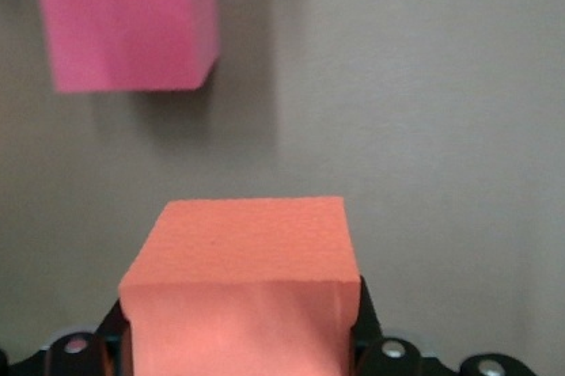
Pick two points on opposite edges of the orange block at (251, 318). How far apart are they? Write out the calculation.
Real size ~ 5.5 cm
Edges: (128, 318), (355, 318)
Apparent size = 355 - 128 = 227 px
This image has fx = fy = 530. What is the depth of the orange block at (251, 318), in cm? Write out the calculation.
Distance = focal length * real size / apparent size = 530 * 5.5 / 227 = 12.8 cm
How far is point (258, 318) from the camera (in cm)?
12.8
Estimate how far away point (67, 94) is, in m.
0.272
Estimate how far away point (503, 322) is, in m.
0.318
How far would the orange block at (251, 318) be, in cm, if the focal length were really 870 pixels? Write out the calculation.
Distance = focal length * real size / apparent size = 870 * 5.5 / 227 = 21.1 cm
